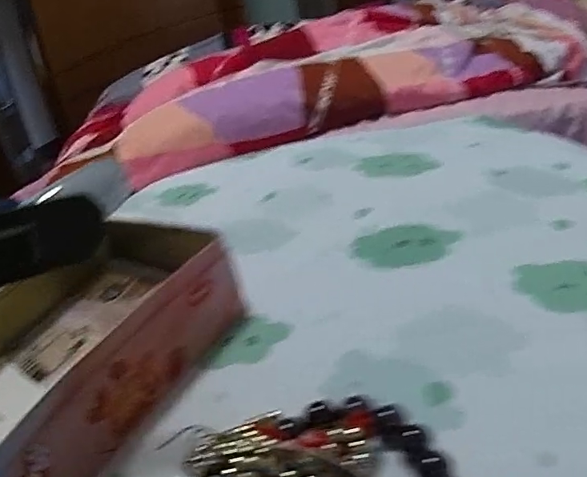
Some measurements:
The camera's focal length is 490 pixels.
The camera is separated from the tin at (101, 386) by 19.5 cm.
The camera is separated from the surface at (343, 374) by 21.1 cm.
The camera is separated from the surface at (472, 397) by 17.9 cm.
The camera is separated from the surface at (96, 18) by 286.3 cm.
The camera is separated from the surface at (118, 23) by 292.4 cm.
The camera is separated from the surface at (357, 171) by 39.7 cm.
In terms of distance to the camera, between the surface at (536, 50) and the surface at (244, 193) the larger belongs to the surface at (536, 50).
